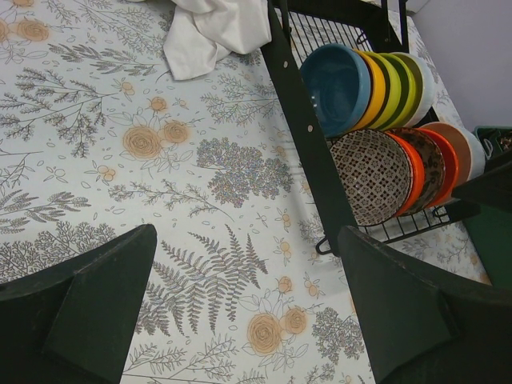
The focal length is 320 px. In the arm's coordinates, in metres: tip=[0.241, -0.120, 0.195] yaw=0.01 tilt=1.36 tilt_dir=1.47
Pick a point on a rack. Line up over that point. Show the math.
Rack: pixel (314, 146)
Spot straight below the gripper: (158, 287)
Error right in the picture ≈ 0.146 m
Error up in the picture ≈ 0.168 m
Picture right, in the arm's axes = (cos(yaw), sin(yaw)) = (cos(0.01), sin(0.01)) = (1.000, 0.010)
Picture up, in the arm's axes = (-sin(yaw), cos(yaw)) = (-0.010, 1.000)
Move = error right × picture right + error up × picture up = 0.146 × (1.000, 0.010) + 0.168 × (-0.010, 1.000) = (0.144, 0.169) m
Goal = tip + move = (0.241, -0.120) + (0.144, 0.169) = (0.385, 0.049) m
Distance to move = √(0.144² + 0.169²) = 0.222 m
Lined up to begin with (within 0.02 m)? 0.222 ≥ 0.02, so no
